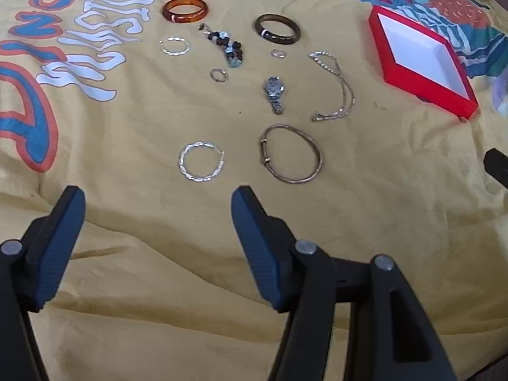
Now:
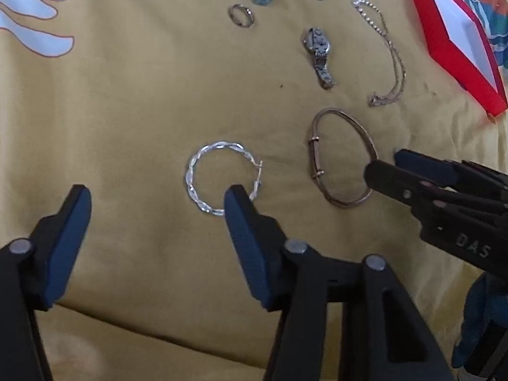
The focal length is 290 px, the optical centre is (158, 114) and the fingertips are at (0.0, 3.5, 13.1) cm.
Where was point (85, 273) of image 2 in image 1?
[120, 207]
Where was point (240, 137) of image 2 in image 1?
[212, 140]
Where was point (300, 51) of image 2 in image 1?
[260, 92]
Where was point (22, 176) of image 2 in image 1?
[86, 159]
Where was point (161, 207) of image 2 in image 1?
[164, 176]
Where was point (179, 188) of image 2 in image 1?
[175, 167]
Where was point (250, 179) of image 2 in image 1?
[217, 160]
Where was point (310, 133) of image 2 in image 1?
[262, 138]
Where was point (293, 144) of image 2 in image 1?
[249, 144]
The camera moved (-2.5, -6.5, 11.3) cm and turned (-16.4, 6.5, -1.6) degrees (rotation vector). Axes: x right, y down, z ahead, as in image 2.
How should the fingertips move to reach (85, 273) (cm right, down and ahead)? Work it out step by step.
In image 1: (120, 207)
Lens distortion: too large to triangulate
Depth ≈ 11.7 cm
Right of the camera ≈ -3.4 cm
Down from the camera ≈ 7.4 cm
Offset = (right, down, depth) - fingertips = (-3.4, 7.4, 11.7) - (0.0, 3.5, 13.1) = (-3.4, 3.9, -1.4) cm
If I closed now, would that point be between the fingertips? no
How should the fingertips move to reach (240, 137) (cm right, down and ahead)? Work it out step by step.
In image 1: (212, 140)
Lens distortion: small
With the camera's turn undone = (212, 140) rotated by (16.4, -6.5, 1.6) degrees = (179, 57)
Parallax in y = 57 - 137 = -80 px
Pixels from centre = 57 - 114 = -57 px
Depth = (focal length × move down - pixels from centre × move ahead) / parallax = (290 × (-6.5) - (-57) × 11.3) / (-80) = (-1885 - (-644.1)) / (-80) = -1240.9 / (-80) = 15.5 cm
Right of the camera = (x - centre x) × depth / focal length = (240 - 158) × 15.5 / 290 = 4.4 cm
Down from the camera = (y - centre y) × depth / focal length = (137 - 114) × 15.5 / 290 = 1.2 cm
Offset = (right, down, depth) - fingertips = (4.4, 1.2, 15.5) - (0.0, 3.5, 13.1) = (4.4, -2.3, 2.4) cm
If I closed now, would that point be between the fingertips? no
